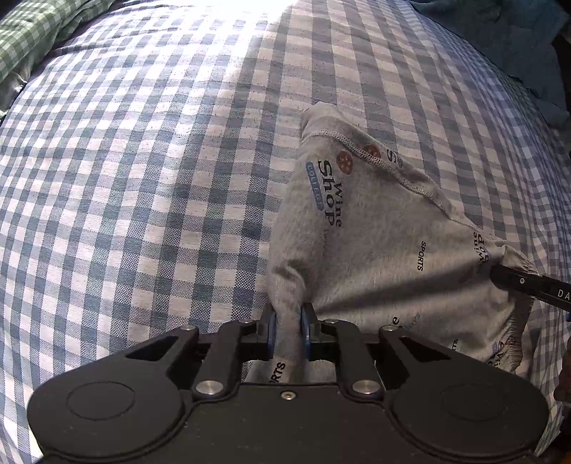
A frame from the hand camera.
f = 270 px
From the viewpoint of this photo, the spot at (177, 368) is 69 millimetres away.
From the lens, the spot at (127, 121) is about 202 millimetres away.
Depth comparison of the spot at (273, 138) and the spot at (153, 245): the farther is the spot at (273, 138).
The spot at (124, 72) sits 216 millimetres from the camera.
The camera sees the spot at (418, 116) at a depth of 277 millimetres.
The 3D distance between the spot at (177, 368) and the spot at (127, 121) comes to 238 millimetres.
